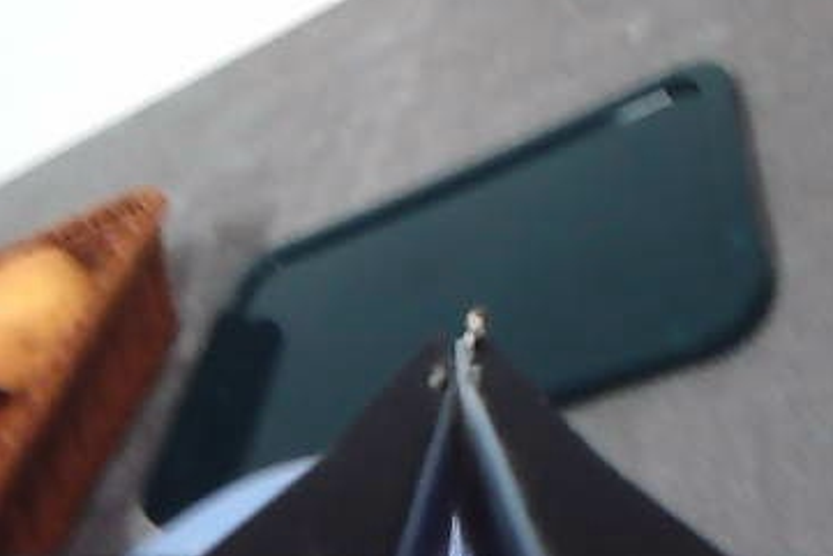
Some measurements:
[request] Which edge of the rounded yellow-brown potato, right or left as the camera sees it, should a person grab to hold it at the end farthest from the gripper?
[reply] left
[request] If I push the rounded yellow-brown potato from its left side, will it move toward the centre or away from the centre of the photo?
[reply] toward the centre
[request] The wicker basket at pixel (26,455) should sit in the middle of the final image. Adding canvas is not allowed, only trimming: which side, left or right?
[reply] right
